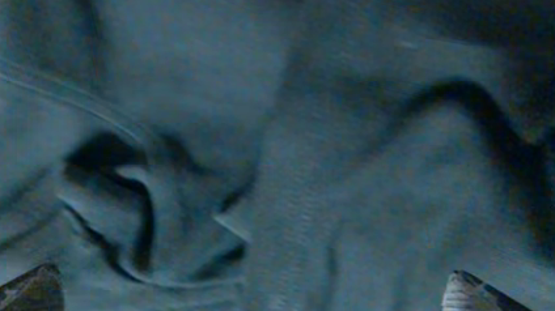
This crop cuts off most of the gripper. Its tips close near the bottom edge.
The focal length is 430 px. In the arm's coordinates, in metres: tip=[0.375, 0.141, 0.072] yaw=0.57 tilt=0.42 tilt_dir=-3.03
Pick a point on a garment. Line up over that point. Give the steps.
Garment: at (300, 136)
Going straight down, the gripper lands at: (316, 210)
Error right in the image ≈ -0.007 m
Error up in the image ≈ 0.025 m
Image right, in the arm's axes = (cos(yaw), sin(yaw)) = (cos(0.57), sin(0.57)) = (0.842, 0.540)
Image up, in the arm's axes = (-sin(yaw), cos(yaw)) = (-0.540, 0.842)
Move = error right * image right + error up * image up = -0.007 * (0.842, 0.540) + 0.025 * (-0.540, 0.842) = (-0.019, 0.017) m
Target = tip + move = (0.375, 0.141) + (-0.019, 0.017) = (0.356, 0.158) m
Distance to move = sqrt((-0.019)^2 + 0.017^2) = 0.025 m
Lined up before the move (within 0.02 m)? 0.025 >= 0.02, so no
